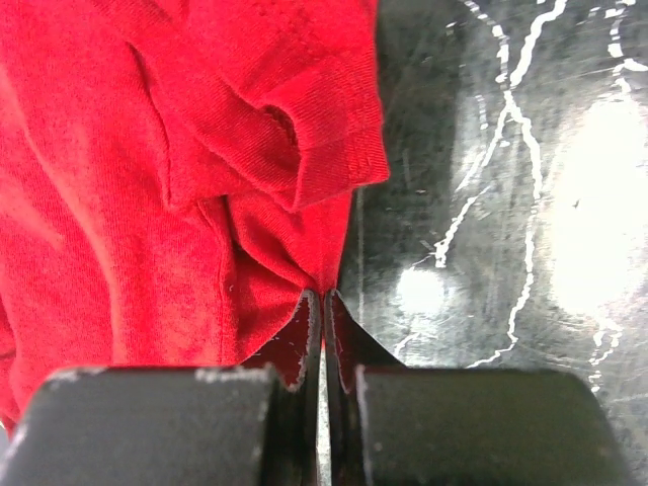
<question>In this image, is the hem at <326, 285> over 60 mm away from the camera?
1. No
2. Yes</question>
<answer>2.</answer>
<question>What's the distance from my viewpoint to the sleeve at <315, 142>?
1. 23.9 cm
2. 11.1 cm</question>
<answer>2.</answer>
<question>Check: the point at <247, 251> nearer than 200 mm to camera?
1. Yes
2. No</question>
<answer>1.</answer>
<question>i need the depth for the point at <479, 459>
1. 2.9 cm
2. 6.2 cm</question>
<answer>1.</answer>
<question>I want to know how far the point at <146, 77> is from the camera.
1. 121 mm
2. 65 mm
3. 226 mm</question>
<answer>1.</answer>
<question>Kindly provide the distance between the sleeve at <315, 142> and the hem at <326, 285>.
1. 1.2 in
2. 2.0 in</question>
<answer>2.</answer>
